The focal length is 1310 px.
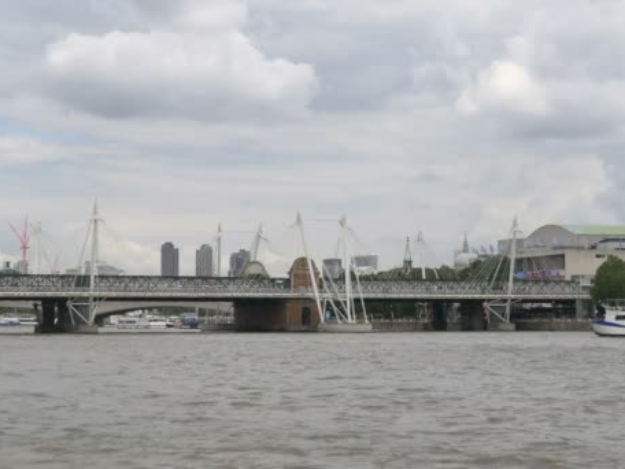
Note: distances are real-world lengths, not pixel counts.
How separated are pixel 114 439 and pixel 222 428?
15.1ft

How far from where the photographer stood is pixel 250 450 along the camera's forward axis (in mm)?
39959

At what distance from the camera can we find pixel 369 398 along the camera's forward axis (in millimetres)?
58695

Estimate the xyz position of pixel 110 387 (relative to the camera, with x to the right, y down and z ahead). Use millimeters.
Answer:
(-10113, 7646, 65859)

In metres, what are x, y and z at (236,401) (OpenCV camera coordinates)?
(-3.32, 7.27, 57.38)

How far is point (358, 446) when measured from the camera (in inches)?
1611

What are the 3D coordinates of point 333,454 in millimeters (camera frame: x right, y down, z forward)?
(634, 6559, 39183)

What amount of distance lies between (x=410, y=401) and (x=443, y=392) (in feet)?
17.5

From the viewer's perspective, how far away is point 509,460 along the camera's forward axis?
37.9 m

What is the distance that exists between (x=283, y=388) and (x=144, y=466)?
29138 mm

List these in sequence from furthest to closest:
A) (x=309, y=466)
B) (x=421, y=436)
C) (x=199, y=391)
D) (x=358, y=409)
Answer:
1. (x=199, y=391)
2. (x=358, y=409)
3. (x=421, y=436)
4. (x=309, y=466)

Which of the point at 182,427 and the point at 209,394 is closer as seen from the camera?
the point at 182,427

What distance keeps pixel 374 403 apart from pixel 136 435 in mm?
14746

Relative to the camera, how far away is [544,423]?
156 feet

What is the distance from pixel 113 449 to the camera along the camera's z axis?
40.2 meters

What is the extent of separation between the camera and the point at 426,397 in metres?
59.4

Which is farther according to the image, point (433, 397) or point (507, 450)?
point (433, 397)

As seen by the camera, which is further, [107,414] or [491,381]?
[491,381]

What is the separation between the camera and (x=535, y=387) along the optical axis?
2569 inches

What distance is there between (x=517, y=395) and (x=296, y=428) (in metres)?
17.2

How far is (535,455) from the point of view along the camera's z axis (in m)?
38.8

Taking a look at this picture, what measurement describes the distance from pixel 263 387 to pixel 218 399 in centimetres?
857

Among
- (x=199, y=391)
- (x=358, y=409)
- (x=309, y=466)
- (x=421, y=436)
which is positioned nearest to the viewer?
(x=309, y=466)
